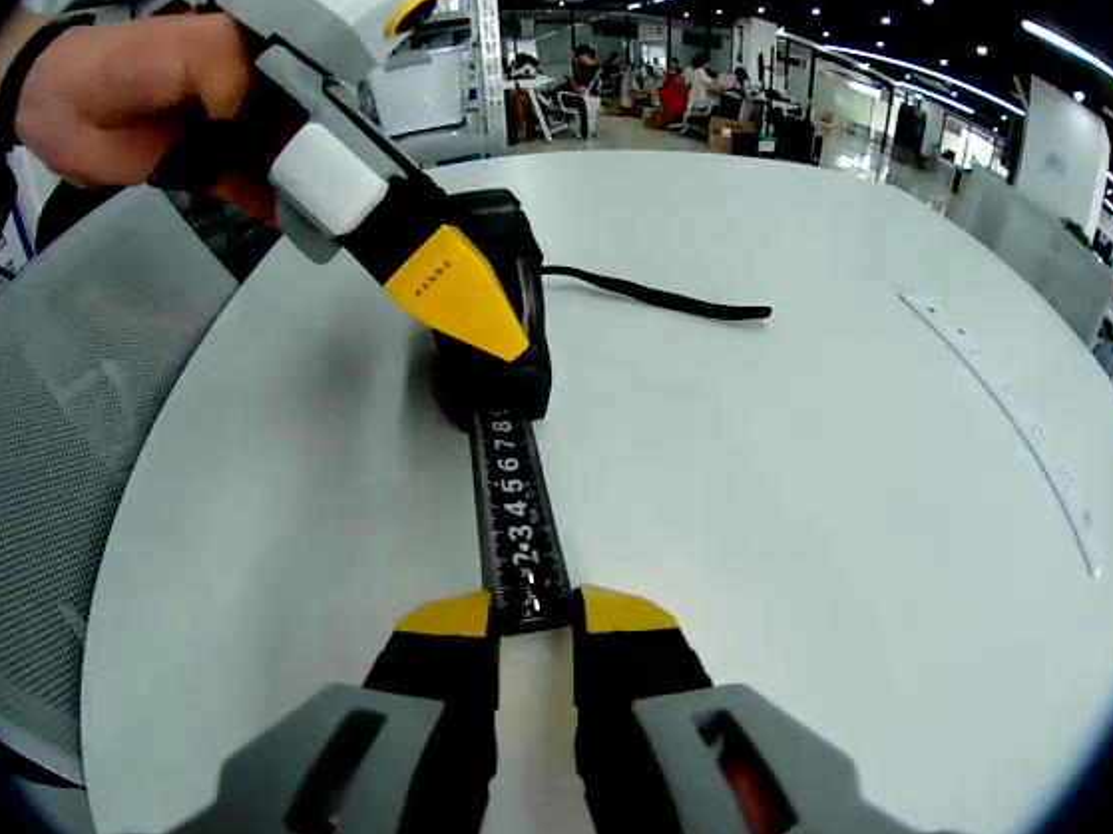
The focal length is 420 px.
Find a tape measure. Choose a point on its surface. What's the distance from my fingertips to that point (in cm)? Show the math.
Where the fingertips would meet: at (555, 583), depth: about 12.5 cm
Tape measure: at (524, 566), depth: about 11.4 cm
Ahead = object depth - fingertip depth = 11.4 - 12.5 = -1.1 cm
Right of the fingertips: about -0.9 cm
Down from the fingertips: about -1.1 cm
Distance = sqrt(ahead^2 + right^2 + down^2) = sqrt((-1.1)^2 + (-0.9)^2 + (-1.1)^2) = 1.8 cm
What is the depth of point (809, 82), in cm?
336.5
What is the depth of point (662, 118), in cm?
401.5
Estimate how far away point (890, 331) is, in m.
0.226
